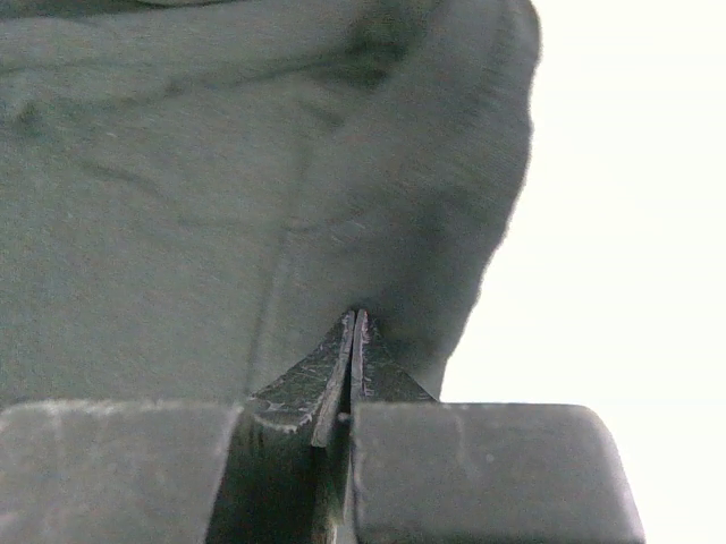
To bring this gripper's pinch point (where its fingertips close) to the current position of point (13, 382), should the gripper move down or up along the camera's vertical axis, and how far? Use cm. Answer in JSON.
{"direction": "down", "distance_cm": 2.3}

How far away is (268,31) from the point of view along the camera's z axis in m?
0.11

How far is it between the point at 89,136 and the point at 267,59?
58mm

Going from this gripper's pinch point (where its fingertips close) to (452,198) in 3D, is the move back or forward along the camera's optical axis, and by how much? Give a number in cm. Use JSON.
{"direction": "back", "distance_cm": 1.8}

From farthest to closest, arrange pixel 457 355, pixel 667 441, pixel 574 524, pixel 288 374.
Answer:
pixel 667 441
pixel 457 355
pixel 288 374
pixel 574 524

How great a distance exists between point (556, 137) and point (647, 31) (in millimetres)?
44

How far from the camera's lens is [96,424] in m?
0.03

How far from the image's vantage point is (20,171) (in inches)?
5.24

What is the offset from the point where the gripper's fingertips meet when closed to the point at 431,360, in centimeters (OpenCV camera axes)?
(2.7, 1.4, 1.2)

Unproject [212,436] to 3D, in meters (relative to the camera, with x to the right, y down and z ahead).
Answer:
(-0.012, 0.012, 0.032)

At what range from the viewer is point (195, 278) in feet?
0.51

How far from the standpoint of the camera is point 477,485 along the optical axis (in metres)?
0.03

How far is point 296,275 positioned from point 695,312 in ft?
0.60

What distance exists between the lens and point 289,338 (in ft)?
0.53

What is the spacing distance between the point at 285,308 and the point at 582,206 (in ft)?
0.39

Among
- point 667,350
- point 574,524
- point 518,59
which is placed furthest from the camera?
point 667,350

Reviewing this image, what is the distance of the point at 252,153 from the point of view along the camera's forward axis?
0.14m

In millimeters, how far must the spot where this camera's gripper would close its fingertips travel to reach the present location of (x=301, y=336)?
23

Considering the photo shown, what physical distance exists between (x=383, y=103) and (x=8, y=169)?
0.11 meters

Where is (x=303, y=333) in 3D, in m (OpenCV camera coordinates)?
(-0.024, 0.023, 0.159)

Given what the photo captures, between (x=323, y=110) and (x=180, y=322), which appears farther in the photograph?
(x=180, y=322)

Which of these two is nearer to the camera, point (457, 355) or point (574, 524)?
point (574, 524)

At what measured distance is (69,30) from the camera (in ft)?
0.35

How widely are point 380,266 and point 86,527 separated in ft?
0.38

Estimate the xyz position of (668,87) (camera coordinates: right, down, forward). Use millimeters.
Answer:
(106, -65, 157)

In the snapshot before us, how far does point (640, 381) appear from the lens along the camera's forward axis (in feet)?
0.70

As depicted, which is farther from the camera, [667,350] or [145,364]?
[667,350]
